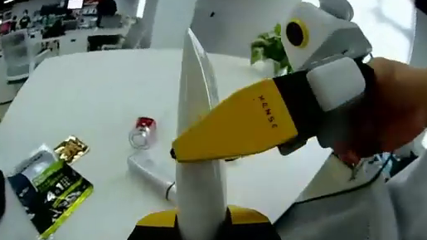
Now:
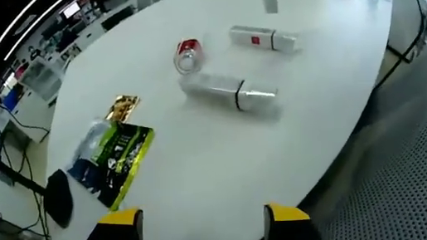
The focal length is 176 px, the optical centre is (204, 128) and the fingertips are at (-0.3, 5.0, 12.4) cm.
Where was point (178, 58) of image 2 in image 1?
[133, 132]
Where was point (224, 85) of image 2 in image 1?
[162, 177]
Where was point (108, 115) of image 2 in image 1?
[57, 148]
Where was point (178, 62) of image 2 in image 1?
[132, 135]
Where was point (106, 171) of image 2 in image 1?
[44, 200]
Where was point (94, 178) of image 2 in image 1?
[32, 201]
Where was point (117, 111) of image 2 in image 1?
[67, 150]
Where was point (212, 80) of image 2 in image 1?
[155, 166]
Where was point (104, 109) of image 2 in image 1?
[56, 139]
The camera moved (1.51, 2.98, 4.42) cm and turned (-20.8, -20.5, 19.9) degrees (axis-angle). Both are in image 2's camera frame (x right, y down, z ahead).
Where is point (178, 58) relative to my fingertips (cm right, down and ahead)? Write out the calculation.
Same point in image 1: (133, 132)
Lens distortion: too large to triangulate
Depth ≈ 26.2 cm
Right of the camera ≈ -4.1 cm
Down from the camera ≈ -11.0 cm
From the fingertips = (right, down, depth) - fingertips = (-4.1, -11.0, 26.2) - (-0.3, 5.0, 12.4) = (-3.8, -16.0, 13.8) cm
Between the fingers? no
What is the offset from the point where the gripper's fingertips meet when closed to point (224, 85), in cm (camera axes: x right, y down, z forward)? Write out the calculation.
Same point in image 1: (162, 177)
Lens distortion: too large to triangulate
Depth ≈ 19.1 cm
Right of the camera = (x - centre x) · depth / focal length = (224 - 204) · 19.1 / 176 = 2.2 cm
Down from the camera = (y - centre y) · depth / focal length = (85 - 128) · 19.1 / 176 = -4.7 cm
From the fingertips = (right, down, depth) - fingertips = (2.2, -4.7, 19.1) - (-0.3, 5.0, 12.4) = (2.5, -9.7, 6.7) cm
Between the fingers? no
